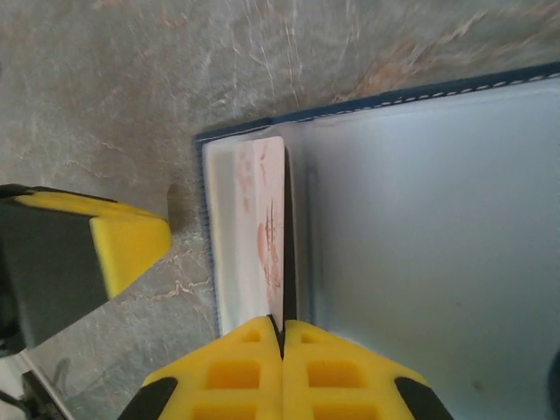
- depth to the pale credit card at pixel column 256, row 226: 5.4 in
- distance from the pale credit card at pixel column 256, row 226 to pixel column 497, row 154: 3.3 in
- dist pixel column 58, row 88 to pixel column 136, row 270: 6.9 in
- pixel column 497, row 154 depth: 3.6 in
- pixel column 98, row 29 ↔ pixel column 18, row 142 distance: 7.5 in
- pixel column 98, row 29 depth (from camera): 8.0 in
